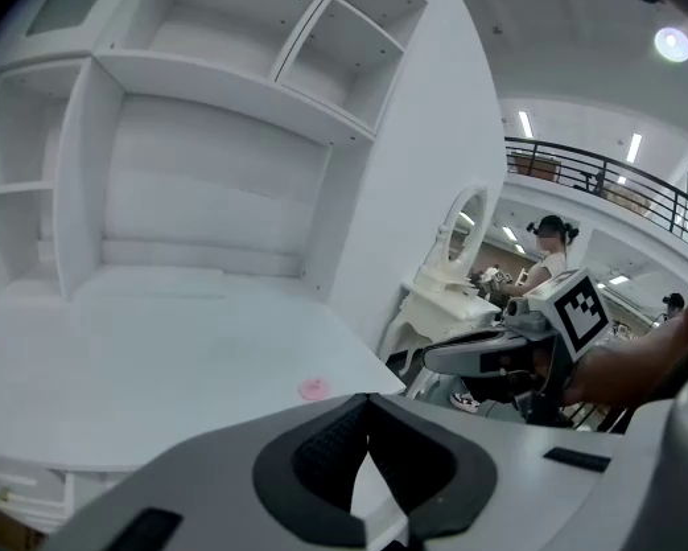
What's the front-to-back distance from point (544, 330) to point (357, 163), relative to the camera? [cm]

approx. 42.6 centimetres

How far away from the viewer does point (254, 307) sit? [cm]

approx. 50.4 centimetres

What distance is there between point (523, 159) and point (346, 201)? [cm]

approx. 477.5 centimetres

